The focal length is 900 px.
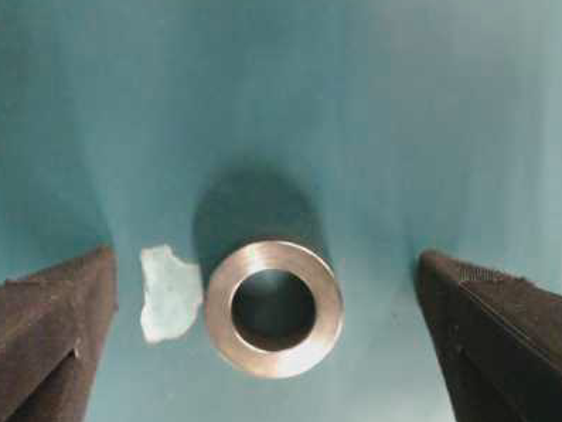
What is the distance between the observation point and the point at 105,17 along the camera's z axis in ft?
0.52

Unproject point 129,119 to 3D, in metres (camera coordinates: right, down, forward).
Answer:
(-0.027, -0.016, 0.162)

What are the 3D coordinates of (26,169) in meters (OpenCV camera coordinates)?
(-0.046, -0.007, 0.163)

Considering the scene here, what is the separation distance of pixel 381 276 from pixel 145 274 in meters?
0.04

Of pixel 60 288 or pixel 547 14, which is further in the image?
pixel 547 14

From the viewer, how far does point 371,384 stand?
17.1 centimetres

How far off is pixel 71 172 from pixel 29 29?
0.085 feet

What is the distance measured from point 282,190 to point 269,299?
21 mm

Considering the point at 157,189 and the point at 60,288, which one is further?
the point at 157,189

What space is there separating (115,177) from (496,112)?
0.07m

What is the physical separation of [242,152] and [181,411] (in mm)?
51

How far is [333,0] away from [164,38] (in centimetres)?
3.0

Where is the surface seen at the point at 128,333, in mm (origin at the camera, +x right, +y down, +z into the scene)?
(-29, 23, 169)

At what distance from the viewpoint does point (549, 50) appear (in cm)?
15.9

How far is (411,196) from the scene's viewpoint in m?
0.16

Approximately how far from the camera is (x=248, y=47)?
6.27 inches

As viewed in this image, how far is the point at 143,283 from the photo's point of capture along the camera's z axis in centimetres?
16.8

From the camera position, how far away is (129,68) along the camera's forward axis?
0.16m

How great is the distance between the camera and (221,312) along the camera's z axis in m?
0.16

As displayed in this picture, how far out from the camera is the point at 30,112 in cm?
16.1
